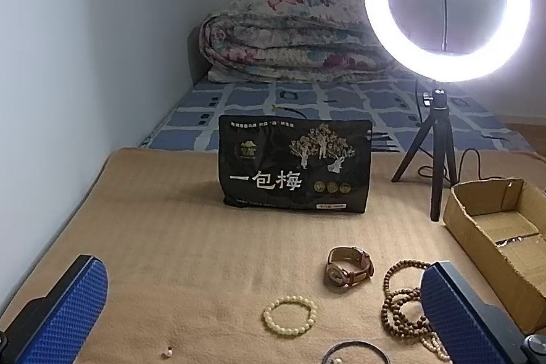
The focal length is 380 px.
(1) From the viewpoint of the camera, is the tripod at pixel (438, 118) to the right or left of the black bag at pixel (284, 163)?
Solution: Right
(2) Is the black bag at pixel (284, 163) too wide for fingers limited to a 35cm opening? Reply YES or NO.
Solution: NO
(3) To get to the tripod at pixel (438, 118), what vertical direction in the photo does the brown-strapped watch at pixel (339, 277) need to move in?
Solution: Up
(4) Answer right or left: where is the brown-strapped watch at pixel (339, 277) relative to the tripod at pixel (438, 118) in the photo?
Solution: Left
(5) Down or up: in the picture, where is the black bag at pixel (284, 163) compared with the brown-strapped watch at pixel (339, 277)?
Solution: Up
